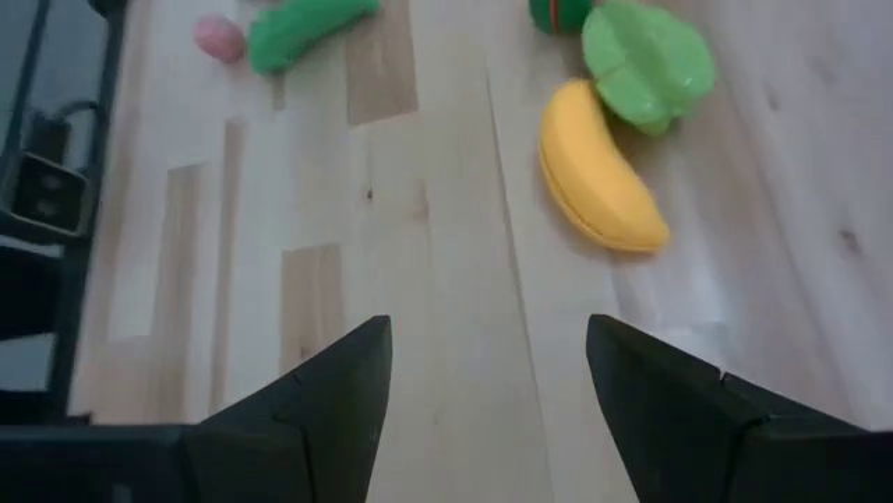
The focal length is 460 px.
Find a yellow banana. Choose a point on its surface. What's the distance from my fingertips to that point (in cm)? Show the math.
Where the fingertips would meet: at (493, 331), depth: about 10.9 cm
Yellow banana: at (600, 168), depth: about 20.4 cm
Ahead = object depth - fingertip depth = 20.4 - 10.9 = 9.5 cm
Right of the fingertips: about 5.8 cm
Down from the fingertips: about -5.7 cm
Total distance = sqrt(ahead^2 + right^2 + down^2) = sqrt(9.5^2 + 5.8^2 + (-5.7)^2) = 12.5 cm
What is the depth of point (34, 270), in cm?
30.2
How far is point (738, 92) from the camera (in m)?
0.230
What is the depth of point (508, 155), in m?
0.249
